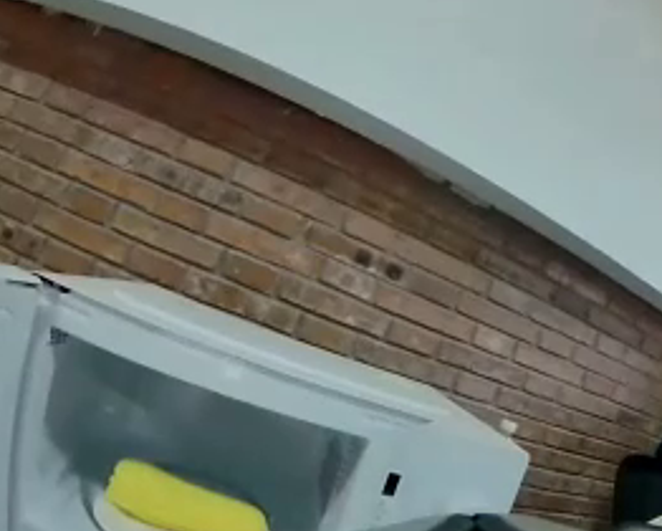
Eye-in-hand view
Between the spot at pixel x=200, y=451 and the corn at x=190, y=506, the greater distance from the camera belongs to the spot at pixel x=200, y=451.
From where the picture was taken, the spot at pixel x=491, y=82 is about twenty-eight inches away.
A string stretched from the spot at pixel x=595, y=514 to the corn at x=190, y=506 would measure forty-two inches.
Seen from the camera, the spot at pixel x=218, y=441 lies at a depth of twenty-one inches.
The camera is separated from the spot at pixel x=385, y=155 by thirty-two inches.
